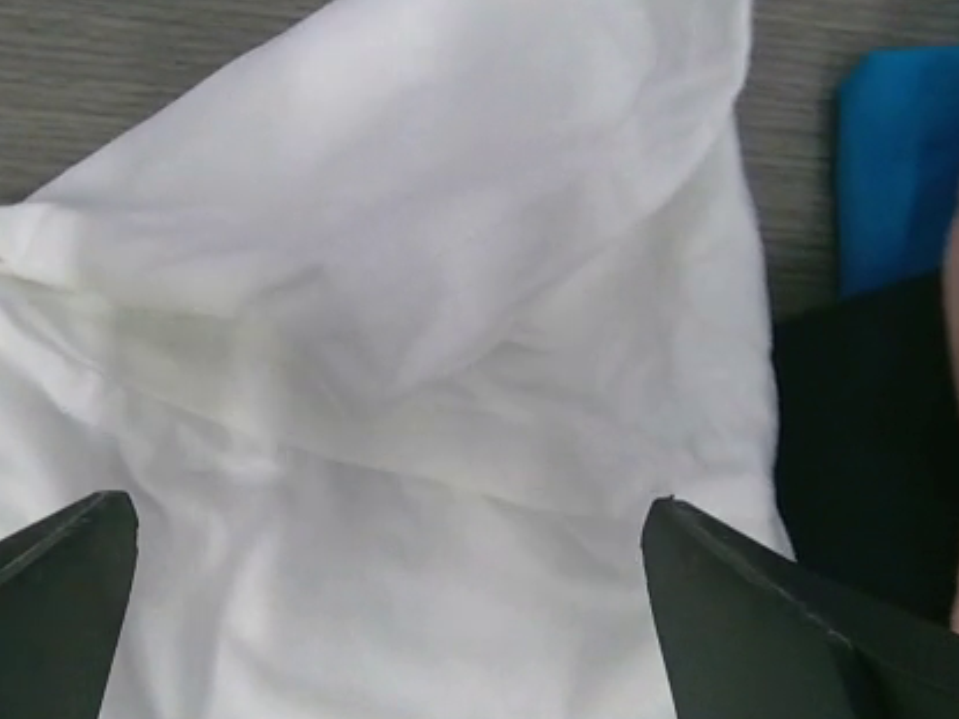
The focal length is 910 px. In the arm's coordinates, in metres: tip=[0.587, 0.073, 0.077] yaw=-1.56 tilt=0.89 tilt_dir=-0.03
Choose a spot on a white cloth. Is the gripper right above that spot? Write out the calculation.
White cloth: pixel (389, 461)
Where the gripper would land: (379, 502)
Offset right in the picture ≈ 0.002 m
Offset up in the picture ≈ 0.009 m
Picture right, in the arm's axes = (cos(yaw), sin(yaw)) = (cos(-1.56), sin(-1.56)) = (0.011, -1.000)
Picture up, in the arm's axes = (-sin(yaw), cos(yaw)) = (1.000, 0.011)
Move = offset right × picture right + offset up × picture up = 0.002 × (0.011, -1.000) + 0.009 × (1.000, 0.011) = (0.009, -0.002) m
New position = tip + move = (0.587, 0.073) + (0.009, -0.002) = (0.596, 0.071) m
Distance to move = √(0.009² + (-0.002)²) = 0.009 m
Lined up (within 0.02 m)? 0.009 < 0.02, so yes
